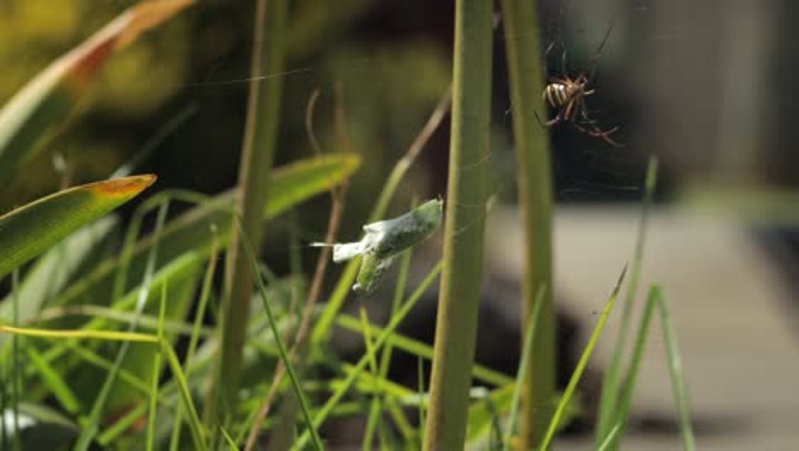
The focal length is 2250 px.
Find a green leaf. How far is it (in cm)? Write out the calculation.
Location: (217, 222)
Edges: (53, 301), (357, 158)
Size in the image = sqrt((357 - 53)**2 + (301 - 158)**2) = 336 px
Real size ~ 14.0 cm
Distance = focal length * real size / size in the image = 2250 * 14.0 / 336 = 93.8 cm
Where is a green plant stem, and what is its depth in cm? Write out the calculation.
Location: (625, 315)
Edges: (598, 445), (653, 154)
Size in the image = sqrt((653 - 598)**2 + (445 - 154)**2) = 296 px
Real size ~ 9.9 cm
Distance = focal length * real size / size in the image = 2250 * 9.9 / 296 = 75.3 cm
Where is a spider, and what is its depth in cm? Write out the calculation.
Location: (576, 98)
Edges: (564, 52), (579, 130)
Size in the image = sqrt((579 - 564)**2 + (130 - 52)**2) = 79 px
Real size ~ 2.3 cm
Distance = focal length * real size / size in the image = 2250 * 2.3 / 79 = 65.5 cm
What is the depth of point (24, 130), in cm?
73.6
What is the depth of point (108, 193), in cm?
65.3
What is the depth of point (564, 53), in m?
0.64
